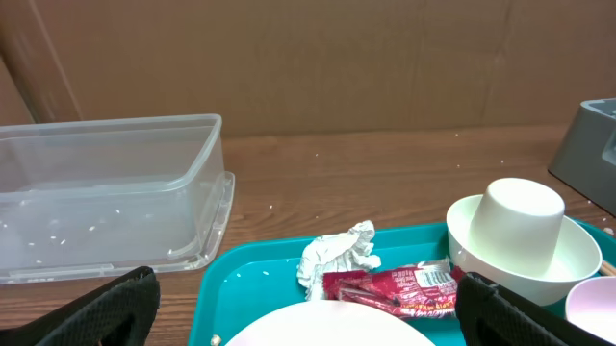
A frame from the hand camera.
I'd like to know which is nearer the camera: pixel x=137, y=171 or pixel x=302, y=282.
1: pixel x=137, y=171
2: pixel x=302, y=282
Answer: 2
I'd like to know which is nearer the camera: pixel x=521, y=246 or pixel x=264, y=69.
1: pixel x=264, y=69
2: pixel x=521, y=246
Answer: 2
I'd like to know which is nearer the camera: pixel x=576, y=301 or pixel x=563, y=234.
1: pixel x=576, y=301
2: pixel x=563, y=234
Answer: 1
